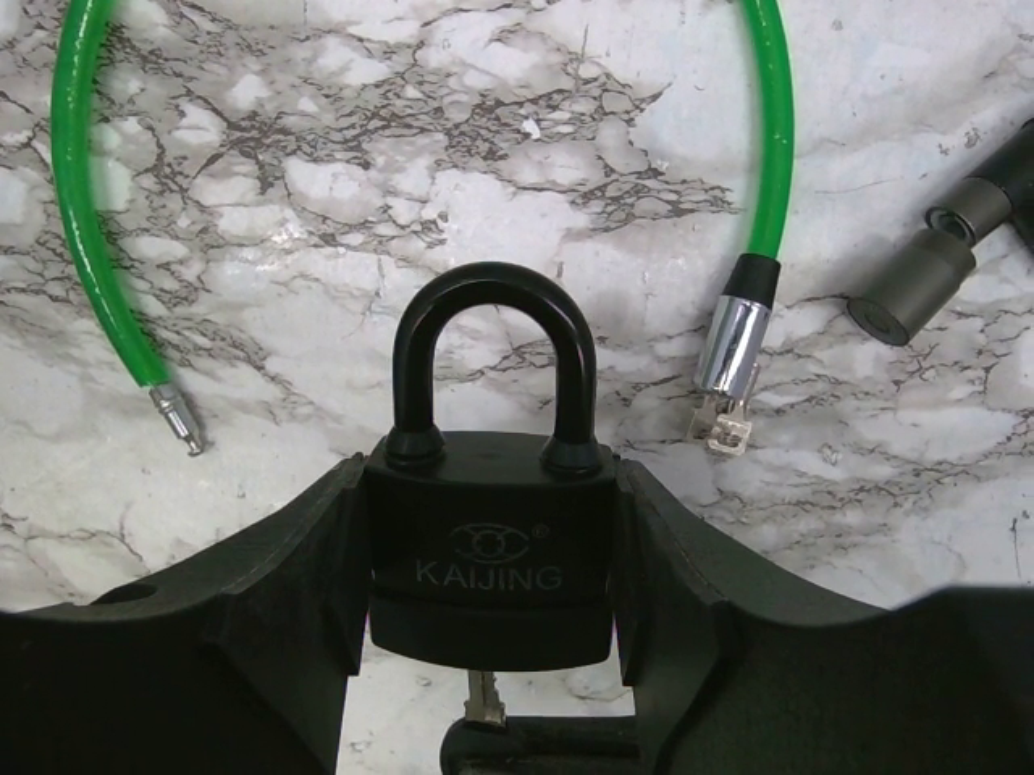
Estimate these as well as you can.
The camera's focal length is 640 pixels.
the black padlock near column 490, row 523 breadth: 52 mm
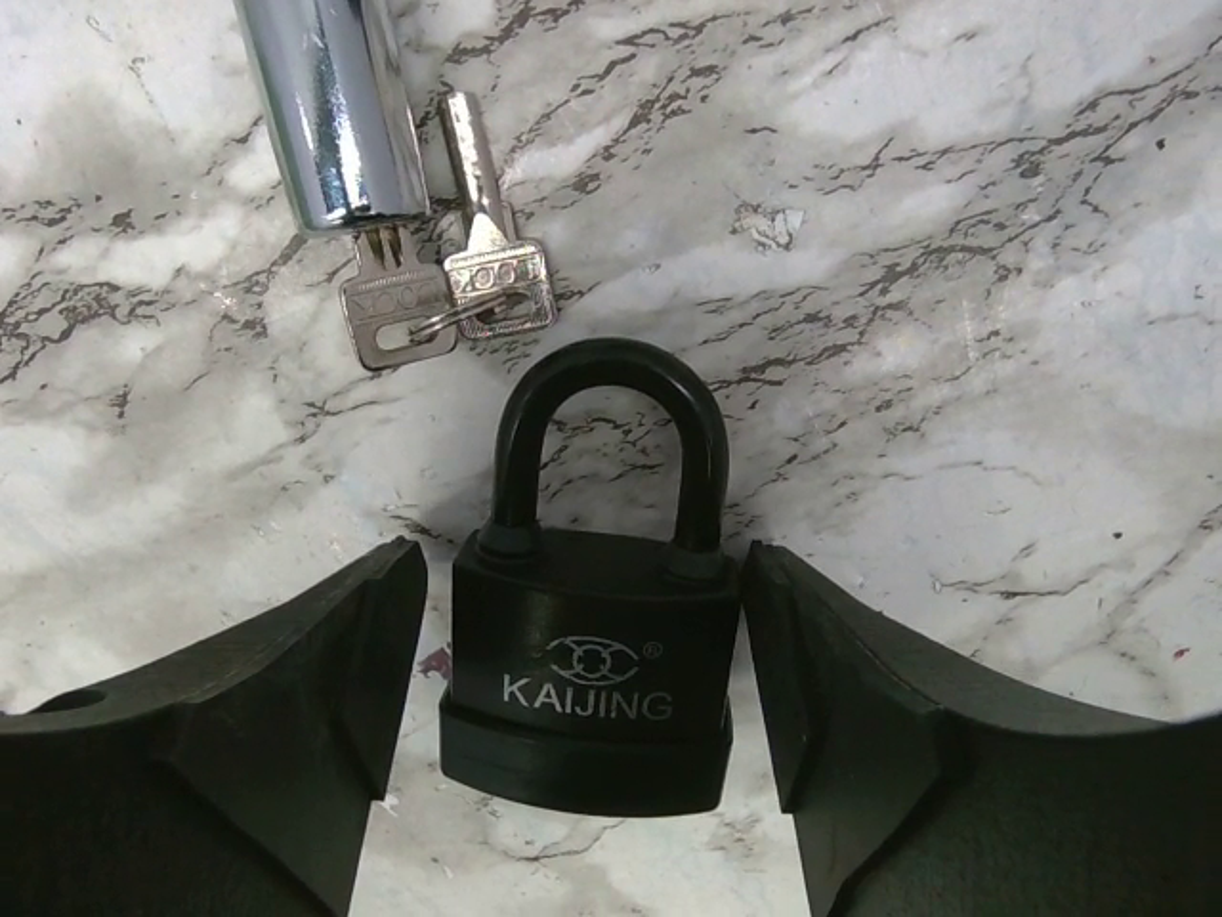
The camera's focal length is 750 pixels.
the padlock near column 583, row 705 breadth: 49 mm
